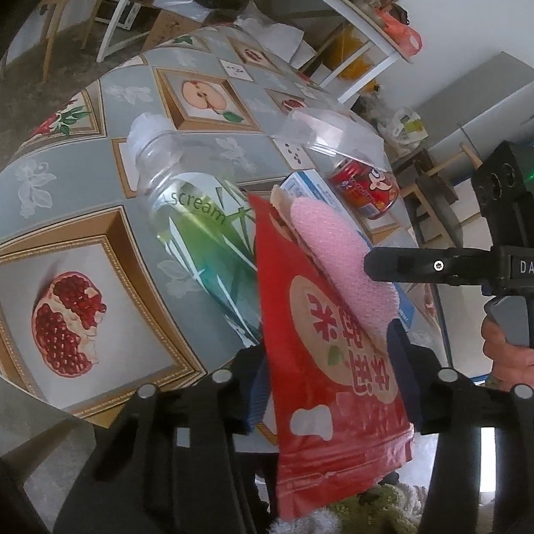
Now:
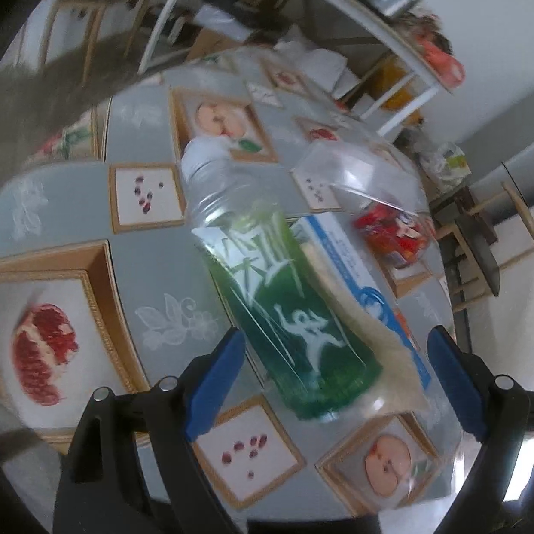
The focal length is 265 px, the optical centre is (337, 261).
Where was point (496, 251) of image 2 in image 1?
[457, 210]
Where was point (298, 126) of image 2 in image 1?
[271, 97]
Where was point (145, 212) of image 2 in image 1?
hidden
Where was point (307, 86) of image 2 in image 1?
[272, 60]
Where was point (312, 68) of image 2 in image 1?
[272, 42]
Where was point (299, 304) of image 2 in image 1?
moved
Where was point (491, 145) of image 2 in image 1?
[448, 110]
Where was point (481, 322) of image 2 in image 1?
hidden
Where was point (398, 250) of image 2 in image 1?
[372, 201]
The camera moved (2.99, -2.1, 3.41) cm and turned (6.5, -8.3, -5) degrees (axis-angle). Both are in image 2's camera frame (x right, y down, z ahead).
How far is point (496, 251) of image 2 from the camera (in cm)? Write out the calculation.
Same point in image 1: (457, 210)
Lens distortion: too large to triangulate
Estimated depth ≈ 170.7 cm
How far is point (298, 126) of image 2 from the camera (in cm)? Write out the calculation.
Same point in image 1: (271, 97)
Lens distortion: too large to triangulate
Estimated depth ≈ 38.3 cm
